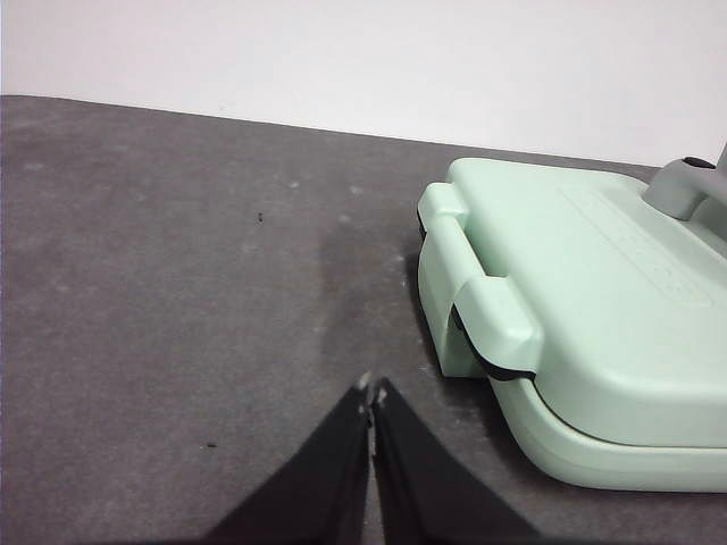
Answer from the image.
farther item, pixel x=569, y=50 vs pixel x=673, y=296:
pixel x=569, y=50
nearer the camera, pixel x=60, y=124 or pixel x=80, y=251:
pixel x=80, y=251
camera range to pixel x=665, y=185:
13.8 inches
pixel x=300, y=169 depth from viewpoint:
22.1 inches
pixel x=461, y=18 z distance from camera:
25.3 inches
